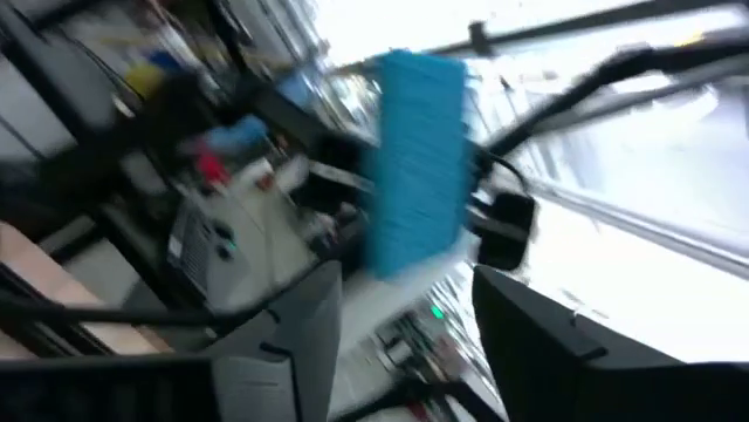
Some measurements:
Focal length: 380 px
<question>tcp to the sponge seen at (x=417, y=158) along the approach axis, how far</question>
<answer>8.1 centimetres forward.</answer>
